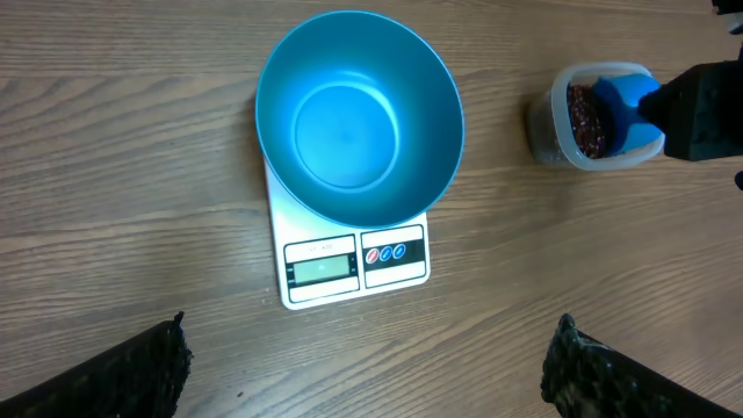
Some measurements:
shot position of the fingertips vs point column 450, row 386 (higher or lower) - higher
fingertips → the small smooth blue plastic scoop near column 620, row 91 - 43.0 centimeters
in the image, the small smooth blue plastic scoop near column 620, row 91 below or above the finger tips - above
